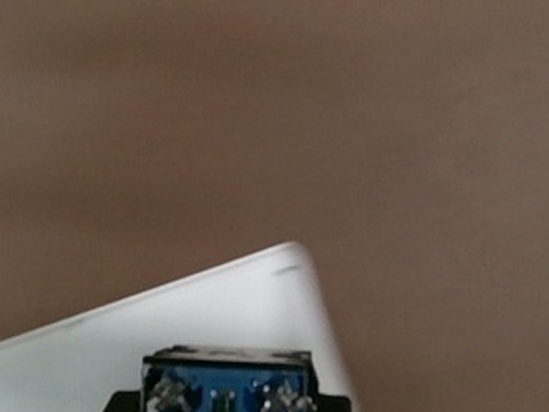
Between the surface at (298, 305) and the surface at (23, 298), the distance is 311 millimetres.
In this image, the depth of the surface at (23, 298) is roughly 526 millimetres.
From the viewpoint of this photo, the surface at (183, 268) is 509 millimetres away.
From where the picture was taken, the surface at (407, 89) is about 491 millimetres away.
